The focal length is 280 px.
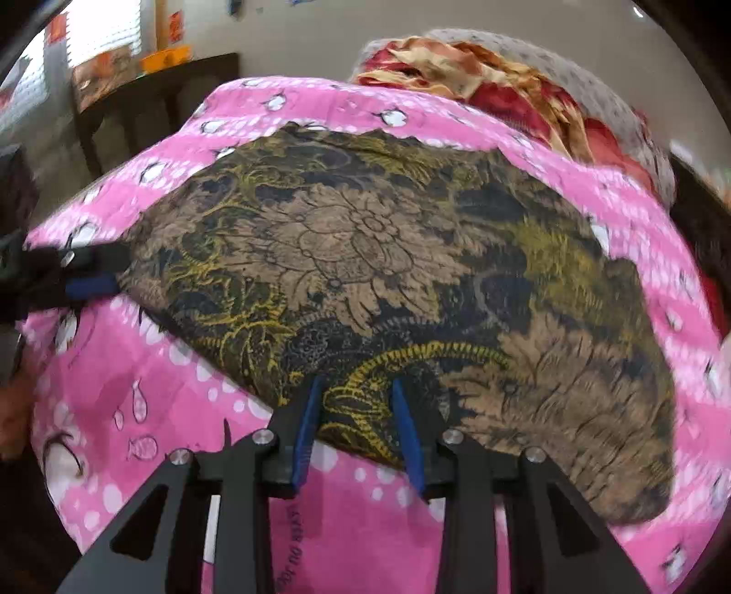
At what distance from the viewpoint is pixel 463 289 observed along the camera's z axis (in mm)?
149

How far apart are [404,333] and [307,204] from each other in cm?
12.1

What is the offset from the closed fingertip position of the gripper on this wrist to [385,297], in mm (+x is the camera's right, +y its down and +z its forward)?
(15, -44, 15)

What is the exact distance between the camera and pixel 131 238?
6.95 inches

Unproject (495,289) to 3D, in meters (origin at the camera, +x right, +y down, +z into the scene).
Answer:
(0.083, -0.013, 0.150)

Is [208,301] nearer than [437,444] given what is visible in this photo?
No

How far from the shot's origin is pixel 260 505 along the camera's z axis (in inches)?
2.09

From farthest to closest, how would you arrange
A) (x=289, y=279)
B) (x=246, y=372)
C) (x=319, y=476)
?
(x=289, y=279) > (x=246, y=372) > (x=319, y=476)

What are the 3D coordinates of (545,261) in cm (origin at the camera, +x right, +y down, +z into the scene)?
(14.2, -3.7, 17.0)

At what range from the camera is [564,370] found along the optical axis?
0.402 feet

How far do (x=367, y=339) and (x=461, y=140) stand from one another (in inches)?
10.91

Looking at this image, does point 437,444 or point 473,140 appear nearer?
point 437,444

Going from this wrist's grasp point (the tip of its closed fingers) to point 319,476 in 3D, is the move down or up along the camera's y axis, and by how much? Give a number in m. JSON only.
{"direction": "down", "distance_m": 0.029}

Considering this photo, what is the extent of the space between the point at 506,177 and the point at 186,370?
1.018 feet

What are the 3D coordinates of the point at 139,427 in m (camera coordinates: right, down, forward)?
(-0.105, 0.057, 0.098)

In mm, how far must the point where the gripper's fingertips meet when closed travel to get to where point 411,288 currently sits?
60

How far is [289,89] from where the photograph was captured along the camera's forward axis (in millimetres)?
332

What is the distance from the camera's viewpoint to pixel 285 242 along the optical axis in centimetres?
16.6

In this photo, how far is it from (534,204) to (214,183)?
297 mm

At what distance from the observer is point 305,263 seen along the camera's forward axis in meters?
0.15

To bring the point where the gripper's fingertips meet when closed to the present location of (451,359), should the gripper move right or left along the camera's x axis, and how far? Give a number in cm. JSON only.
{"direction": "right", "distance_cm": 4.5}

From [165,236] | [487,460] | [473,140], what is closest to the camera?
[487,460]

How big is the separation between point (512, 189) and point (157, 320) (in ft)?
1.01

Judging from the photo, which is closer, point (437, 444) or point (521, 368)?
point (437, 444)

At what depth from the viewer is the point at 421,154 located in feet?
0.82

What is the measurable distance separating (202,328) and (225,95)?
0.49 meters

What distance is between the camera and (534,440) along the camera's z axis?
4.03 inches
